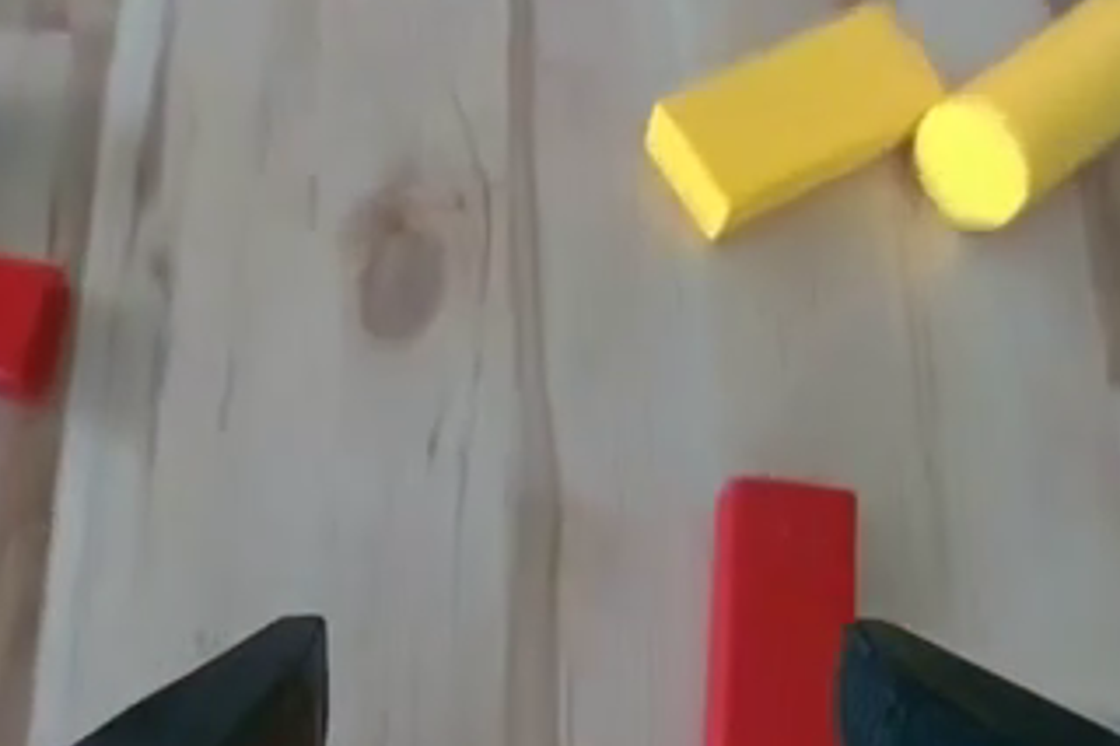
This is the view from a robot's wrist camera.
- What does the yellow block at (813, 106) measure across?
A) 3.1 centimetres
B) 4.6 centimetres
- A
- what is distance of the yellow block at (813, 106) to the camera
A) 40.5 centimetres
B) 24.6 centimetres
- B
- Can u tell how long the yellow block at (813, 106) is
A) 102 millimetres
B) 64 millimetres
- B
